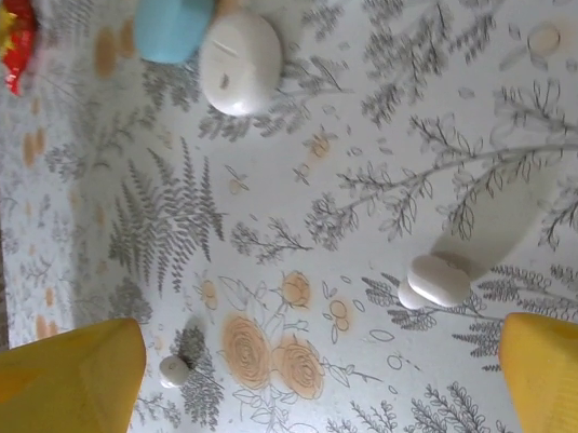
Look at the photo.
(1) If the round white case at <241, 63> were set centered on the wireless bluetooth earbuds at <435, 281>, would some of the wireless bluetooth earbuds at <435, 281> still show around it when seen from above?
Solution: No
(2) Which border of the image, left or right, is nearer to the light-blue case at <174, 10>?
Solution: Left
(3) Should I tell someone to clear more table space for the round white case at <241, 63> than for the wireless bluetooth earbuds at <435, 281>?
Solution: Yes
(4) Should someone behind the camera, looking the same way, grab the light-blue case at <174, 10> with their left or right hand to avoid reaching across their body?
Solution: Left
